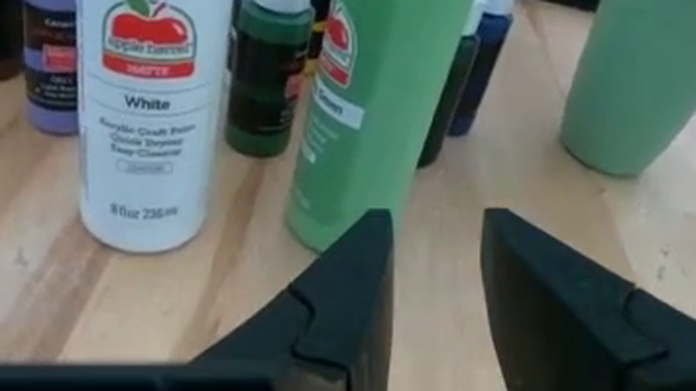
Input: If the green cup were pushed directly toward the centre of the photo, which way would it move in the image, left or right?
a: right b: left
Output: b: left
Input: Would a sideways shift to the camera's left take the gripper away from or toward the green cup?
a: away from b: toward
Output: a: away from
